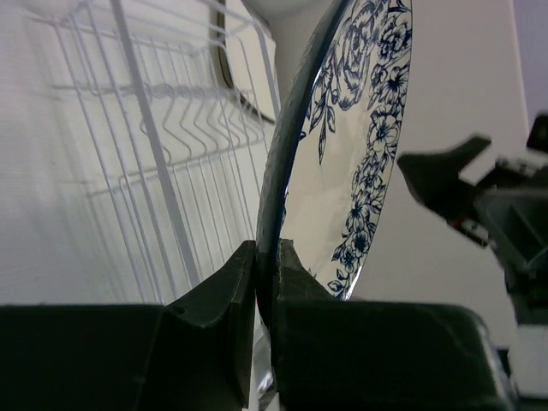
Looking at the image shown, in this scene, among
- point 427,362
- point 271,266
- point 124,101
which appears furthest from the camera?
point 124,101

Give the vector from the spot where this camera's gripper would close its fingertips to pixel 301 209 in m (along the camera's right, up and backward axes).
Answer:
(0.021, 0.017, -0.056)

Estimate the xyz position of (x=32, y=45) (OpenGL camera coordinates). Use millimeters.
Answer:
(-222, 150, -302)

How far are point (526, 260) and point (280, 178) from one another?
0.259m

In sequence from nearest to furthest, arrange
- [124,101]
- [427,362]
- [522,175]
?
1. [427,362]
2. [522,175]
3. [124,101]

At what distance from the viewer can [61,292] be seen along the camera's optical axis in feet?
0.994

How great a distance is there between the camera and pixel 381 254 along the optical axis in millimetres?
830

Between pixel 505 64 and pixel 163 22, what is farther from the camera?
pixel 505 64

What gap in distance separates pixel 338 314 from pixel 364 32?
7.93 inches

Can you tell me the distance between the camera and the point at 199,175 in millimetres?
518

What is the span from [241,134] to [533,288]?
51.8 cm

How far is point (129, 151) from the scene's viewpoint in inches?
15.58

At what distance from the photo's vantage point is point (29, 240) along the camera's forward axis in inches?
11.10

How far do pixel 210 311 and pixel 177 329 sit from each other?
0.029 metres

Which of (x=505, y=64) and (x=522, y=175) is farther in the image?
(x=505, y=64)

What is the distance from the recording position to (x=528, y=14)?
78.2cm

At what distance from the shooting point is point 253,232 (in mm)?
658

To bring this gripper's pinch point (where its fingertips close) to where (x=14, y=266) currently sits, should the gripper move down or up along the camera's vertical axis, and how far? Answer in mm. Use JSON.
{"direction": "down", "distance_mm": 30}

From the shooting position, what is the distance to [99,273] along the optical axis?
0.341 metres

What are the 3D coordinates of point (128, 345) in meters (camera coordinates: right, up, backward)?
(-0.014, -0.013, -0.032)

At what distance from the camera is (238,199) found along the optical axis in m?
0.624

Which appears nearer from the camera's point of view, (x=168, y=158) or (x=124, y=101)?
(x=124, y=101)

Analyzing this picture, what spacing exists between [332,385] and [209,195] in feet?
1.715

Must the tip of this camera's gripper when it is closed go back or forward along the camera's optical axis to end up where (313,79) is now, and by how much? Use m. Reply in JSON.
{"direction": "back", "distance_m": 0.033}

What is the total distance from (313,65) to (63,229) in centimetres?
29.6

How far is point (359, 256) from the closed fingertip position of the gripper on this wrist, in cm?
14.5

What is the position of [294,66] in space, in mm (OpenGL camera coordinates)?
(49, 392, -909)
